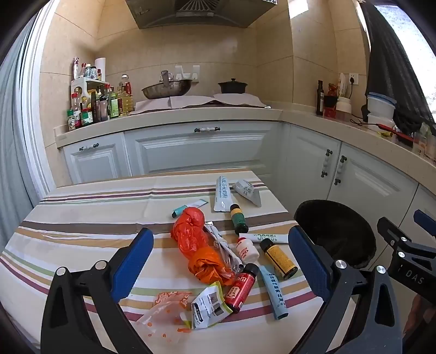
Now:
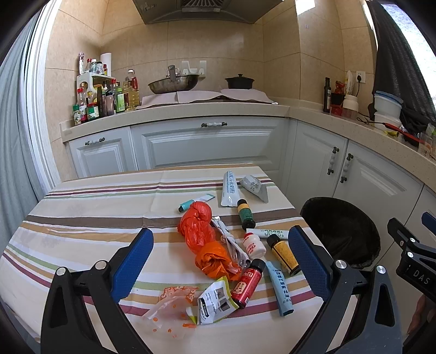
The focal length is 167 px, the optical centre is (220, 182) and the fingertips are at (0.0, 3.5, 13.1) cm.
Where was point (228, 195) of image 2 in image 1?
[221, 200]
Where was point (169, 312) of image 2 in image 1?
[163, 317]
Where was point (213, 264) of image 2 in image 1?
[206, 269]
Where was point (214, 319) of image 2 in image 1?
[208, 323]
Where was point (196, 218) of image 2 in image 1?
[189, 224]
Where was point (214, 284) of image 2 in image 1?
[207, 290]
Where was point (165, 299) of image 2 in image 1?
[159, 305]
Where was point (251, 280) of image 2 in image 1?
[245, 285]
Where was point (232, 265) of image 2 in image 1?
[225, 269]
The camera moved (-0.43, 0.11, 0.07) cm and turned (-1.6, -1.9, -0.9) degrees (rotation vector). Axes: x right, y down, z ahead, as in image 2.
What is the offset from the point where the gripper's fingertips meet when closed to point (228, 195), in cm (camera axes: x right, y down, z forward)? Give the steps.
Match in image 1: (221, 200)
Lens distortion: small
Corrected for the turn = (221, 200) rotated by (1.6, 1.9, 0.9) degrees = (226, 195)
Shift in x = 226 - 228 = -2 px, too small to triangulate
Estimated depth ~ 35.0 cm
Right of the camera ~ 1.8 cm
Down from the camera ~ 2.6 cm
Offset = (right, down, depth) - fingertips = (1.8, 2.6, 35.0) - (0.0, 3.5, 13.1) = (1.8, -0.9, 21.9) cm
Between the fingers? no
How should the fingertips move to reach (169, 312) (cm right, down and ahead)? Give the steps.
Match in image 1: (163, 317)
Lens distortion: too large to triangulate
Estimated depth ~ 13.0 cm
Right of the camera ~ -5.3 cm
Down from the camera ~ 13.7 cm
Offset = (right, down, depth) - fingertips = (-5.3, 13.7, 13.0) - (0.0, 3.5, 13.1) = (-5.3, 10.2, -0.1) cm
Between the fingers? no
